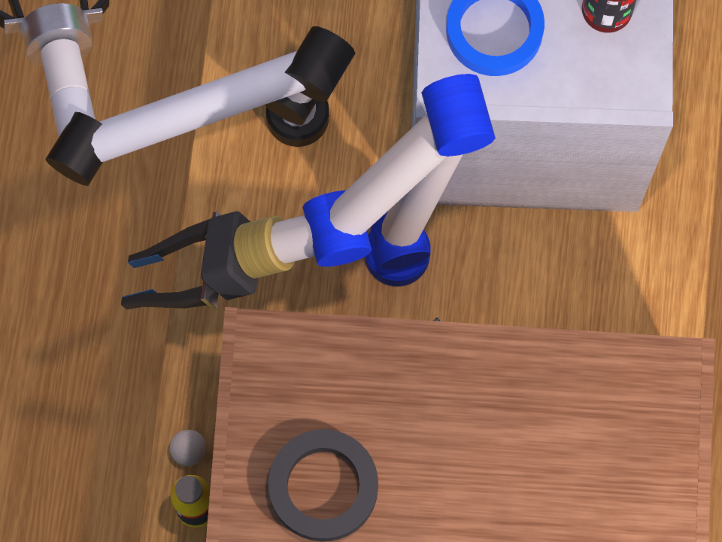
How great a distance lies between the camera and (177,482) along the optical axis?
2.750m

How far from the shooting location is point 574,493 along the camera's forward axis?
260.6 centimetres

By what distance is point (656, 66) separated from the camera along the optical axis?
8.726ft

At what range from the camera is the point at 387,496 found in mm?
2605

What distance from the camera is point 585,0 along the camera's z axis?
2637mm

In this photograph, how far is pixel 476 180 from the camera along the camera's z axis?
286.5 cm

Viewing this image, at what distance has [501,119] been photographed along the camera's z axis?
8.675 feet

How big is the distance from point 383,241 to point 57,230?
1000mm

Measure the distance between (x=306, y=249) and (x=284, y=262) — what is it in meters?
0.038

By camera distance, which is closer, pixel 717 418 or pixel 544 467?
pixel 544 467

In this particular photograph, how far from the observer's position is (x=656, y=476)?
2611 millimetres

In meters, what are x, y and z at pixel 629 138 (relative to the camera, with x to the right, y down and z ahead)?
(0.294, -0.144, 2.690)

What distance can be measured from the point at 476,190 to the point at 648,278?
0.238 m

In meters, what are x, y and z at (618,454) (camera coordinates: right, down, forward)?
(0.274, 0.195, 2.617)

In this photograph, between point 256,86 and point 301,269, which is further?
point 301,269

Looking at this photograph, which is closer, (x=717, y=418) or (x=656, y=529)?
(x=656, y=529)

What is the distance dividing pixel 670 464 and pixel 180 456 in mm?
591
